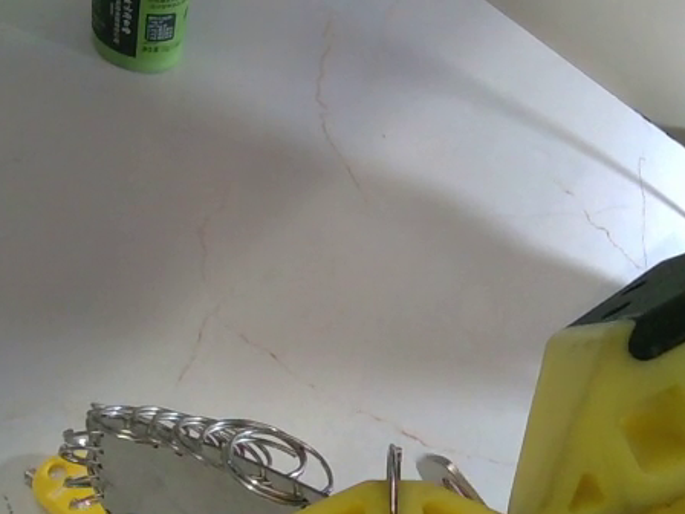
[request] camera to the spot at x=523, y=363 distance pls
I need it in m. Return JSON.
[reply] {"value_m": 0.330}
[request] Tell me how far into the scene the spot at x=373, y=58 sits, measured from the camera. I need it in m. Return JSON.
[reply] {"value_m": 0.453}
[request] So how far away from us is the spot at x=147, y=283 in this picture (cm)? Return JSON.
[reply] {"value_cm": 28.4}
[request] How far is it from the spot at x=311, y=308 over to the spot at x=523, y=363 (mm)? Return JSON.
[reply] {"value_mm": 125}
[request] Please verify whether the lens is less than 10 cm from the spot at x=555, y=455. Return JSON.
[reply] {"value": true}
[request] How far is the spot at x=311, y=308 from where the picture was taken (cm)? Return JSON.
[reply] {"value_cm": 30.5}
